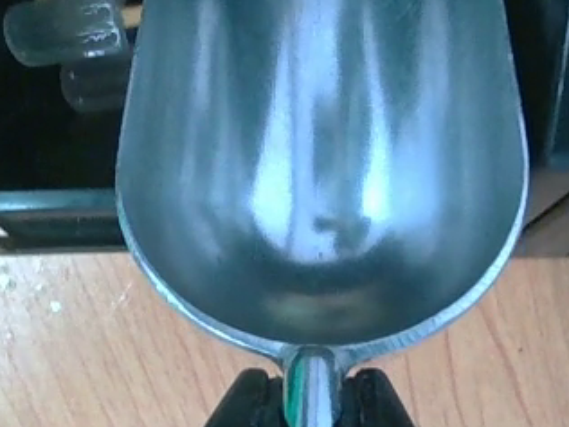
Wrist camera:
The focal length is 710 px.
I'd like the distance from the camera to the spot at <422, 303>. (Unit: centimetres)
9.2
I'd like the distance from the camera to the spot at <9, 103>. (Unit: centimetres)
16.6
I'd like the distance from the camera to the spot at <54, 199>. (Unit: centimetres)
13.8
I'd like the distance from the camera to the spot at <357, 177>. (Unit: centimetres)
10.8
